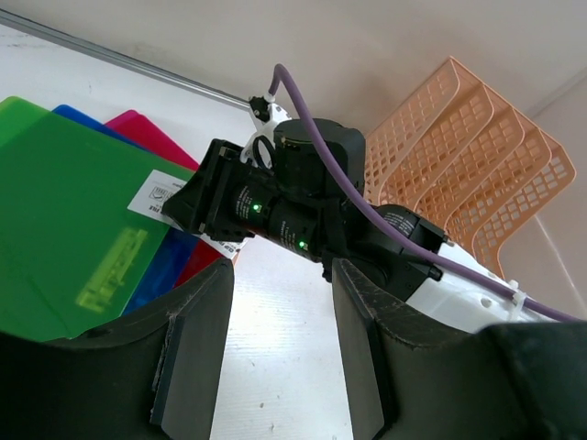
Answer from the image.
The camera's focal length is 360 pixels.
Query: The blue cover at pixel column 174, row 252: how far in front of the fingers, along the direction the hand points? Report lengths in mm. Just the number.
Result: 153
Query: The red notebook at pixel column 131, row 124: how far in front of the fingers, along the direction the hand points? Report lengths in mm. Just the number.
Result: 331
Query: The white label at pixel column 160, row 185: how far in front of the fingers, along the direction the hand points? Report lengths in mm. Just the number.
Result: 228
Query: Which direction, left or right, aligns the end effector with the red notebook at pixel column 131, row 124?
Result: left
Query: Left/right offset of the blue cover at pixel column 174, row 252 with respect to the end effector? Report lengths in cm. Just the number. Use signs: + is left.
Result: 13.3
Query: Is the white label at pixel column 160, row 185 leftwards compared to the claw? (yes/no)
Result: Yes
